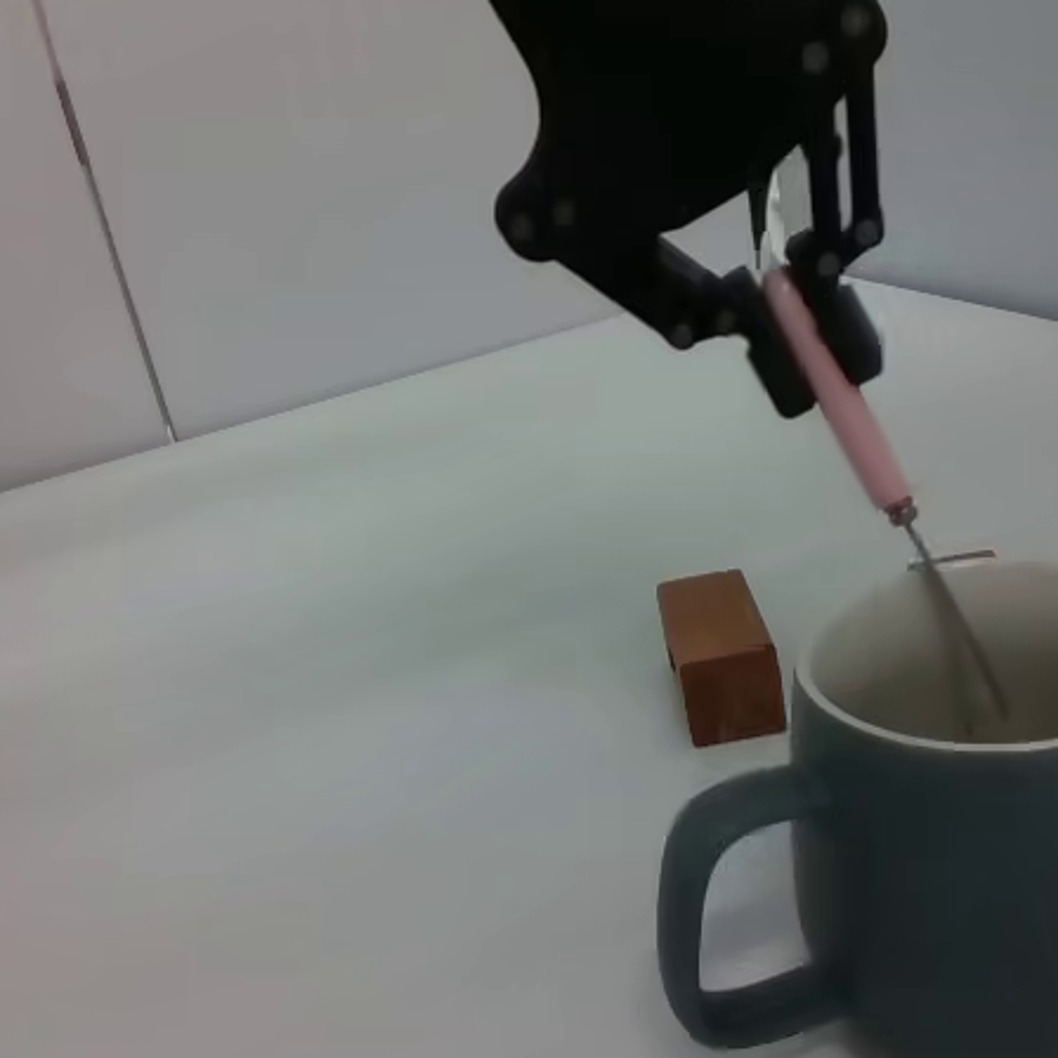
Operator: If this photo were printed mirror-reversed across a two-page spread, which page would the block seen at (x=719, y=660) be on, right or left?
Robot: left
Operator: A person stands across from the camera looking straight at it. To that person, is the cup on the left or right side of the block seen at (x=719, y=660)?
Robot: left
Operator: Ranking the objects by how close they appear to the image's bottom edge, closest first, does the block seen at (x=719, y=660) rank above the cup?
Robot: no
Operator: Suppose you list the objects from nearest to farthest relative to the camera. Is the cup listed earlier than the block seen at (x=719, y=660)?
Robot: yes
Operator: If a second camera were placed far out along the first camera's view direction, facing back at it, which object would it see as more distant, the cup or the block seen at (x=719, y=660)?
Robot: the cup
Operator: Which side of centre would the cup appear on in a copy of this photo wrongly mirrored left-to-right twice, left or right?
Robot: right
